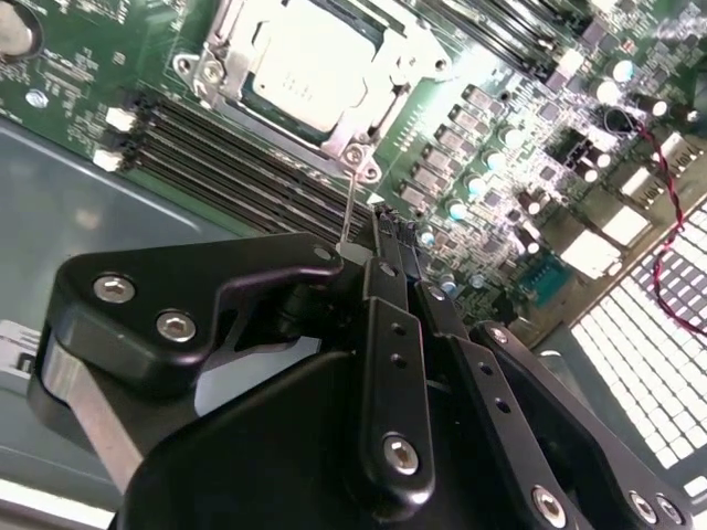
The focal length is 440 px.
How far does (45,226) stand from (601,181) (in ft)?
0.883

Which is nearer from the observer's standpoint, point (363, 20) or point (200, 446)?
point (200, 446)

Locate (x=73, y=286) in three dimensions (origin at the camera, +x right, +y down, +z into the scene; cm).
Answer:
(-4.5, 0.4, 7.0)

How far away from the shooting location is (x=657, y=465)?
5.84 inches

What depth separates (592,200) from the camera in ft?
0.682

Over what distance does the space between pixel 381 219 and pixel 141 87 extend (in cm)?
12.3

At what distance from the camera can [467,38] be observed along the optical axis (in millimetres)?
181

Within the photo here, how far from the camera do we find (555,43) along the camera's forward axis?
0.563 ft

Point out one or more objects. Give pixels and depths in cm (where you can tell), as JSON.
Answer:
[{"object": "thin wire locking lever", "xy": [348, 203]}, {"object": "cpu cover", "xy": [376, 123], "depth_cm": 19.3}]

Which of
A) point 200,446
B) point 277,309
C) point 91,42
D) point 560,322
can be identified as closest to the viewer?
point 200,446

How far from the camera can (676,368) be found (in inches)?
6.20

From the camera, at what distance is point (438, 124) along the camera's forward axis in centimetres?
19.8

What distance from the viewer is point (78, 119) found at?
198 mm

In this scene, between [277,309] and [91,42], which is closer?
[277,309]

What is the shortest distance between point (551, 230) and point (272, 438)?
0.190 metres

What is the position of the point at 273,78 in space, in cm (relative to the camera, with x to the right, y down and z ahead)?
(-3.3, -7.6, 18.1)

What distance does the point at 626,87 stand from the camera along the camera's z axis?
190 mm

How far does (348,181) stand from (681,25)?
0.153 m
